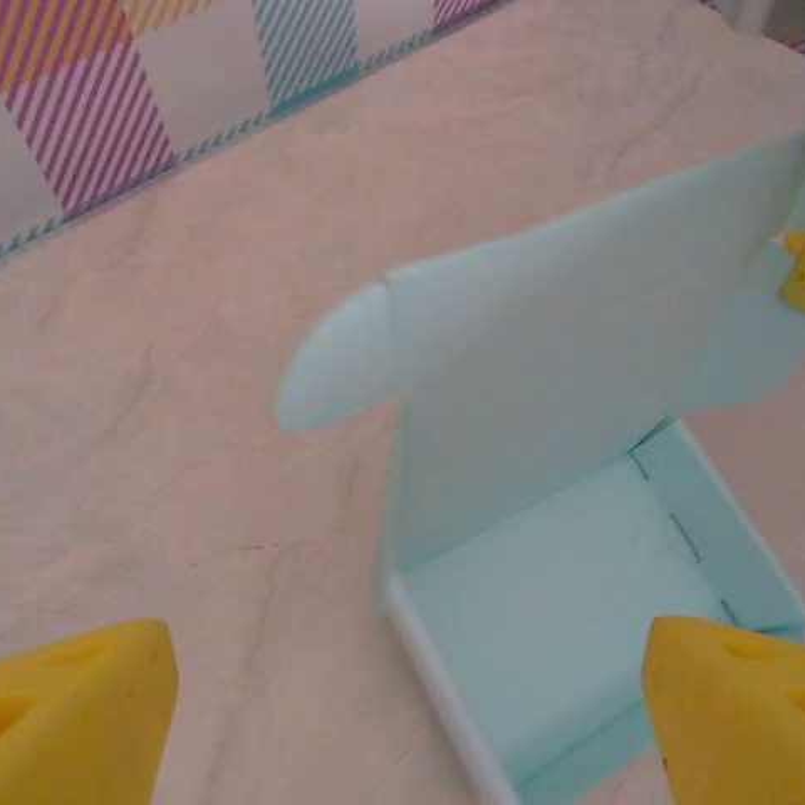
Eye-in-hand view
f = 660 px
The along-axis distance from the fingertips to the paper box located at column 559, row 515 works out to 20 centimeters.
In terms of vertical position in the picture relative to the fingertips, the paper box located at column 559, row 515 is further up.
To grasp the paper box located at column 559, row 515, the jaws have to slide right.
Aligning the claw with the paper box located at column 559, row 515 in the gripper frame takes 8 centimeters to the right and 12 centimeters down.
